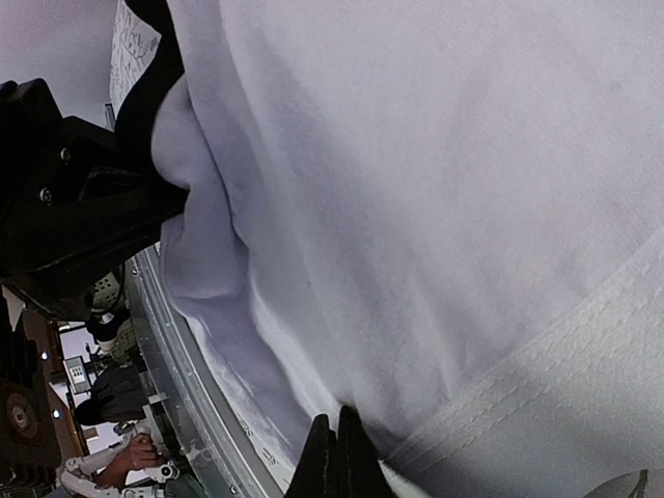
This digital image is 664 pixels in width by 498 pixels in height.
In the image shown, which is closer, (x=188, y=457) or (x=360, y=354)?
(x=360, y=354)

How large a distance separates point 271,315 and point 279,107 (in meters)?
0.06

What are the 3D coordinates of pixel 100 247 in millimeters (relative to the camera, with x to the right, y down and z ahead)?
(-84, 0, 109)

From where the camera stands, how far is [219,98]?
0.10 m

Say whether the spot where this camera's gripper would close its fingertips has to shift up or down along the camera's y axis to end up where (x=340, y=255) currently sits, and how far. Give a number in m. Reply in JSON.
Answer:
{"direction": "up", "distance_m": 0.050}

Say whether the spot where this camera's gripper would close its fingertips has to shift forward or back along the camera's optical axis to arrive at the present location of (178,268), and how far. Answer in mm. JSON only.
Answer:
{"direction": "forward", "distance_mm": 22}

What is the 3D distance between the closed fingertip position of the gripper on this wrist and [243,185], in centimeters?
7.8

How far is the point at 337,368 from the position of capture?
9.0 cm

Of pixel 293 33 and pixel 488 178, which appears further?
pixel 293 33

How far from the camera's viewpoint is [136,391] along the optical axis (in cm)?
212.8

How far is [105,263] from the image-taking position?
11.6 centimetres

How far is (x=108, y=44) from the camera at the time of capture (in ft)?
1.42

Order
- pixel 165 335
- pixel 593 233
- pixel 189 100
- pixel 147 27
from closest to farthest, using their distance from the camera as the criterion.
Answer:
pixel 593 233 < pixel 189 100 < pixel 147 27 < pixel 165 335

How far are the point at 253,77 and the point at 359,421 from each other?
0.10 meters

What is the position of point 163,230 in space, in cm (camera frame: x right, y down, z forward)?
(-6.1, -0.6, 11.6)

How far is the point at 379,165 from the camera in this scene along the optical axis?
6.5cm

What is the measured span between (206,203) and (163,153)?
2.4 cm

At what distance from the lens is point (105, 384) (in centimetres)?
212.8

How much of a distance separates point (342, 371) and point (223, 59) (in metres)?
0.10

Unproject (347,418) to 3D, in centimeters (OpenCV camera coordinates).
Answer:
(0.3, 4.5, 8.6)

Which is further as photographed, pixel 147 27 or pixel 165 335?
pixel 165 335

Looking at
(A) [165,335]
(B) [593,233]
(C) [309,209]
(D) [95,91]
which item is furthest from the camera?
(D) [95,91]

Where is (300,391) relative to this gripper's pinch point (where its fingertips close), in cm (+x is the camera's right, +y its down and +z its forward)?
(-1.2, -0.5, 1.6)

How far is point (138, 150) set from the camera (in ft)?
0.38

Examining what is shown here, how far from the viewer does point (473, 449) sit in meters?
0.06

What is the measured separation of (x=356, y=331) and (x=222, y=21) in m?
0.10

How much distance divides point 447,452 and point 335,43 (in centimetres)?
8.9
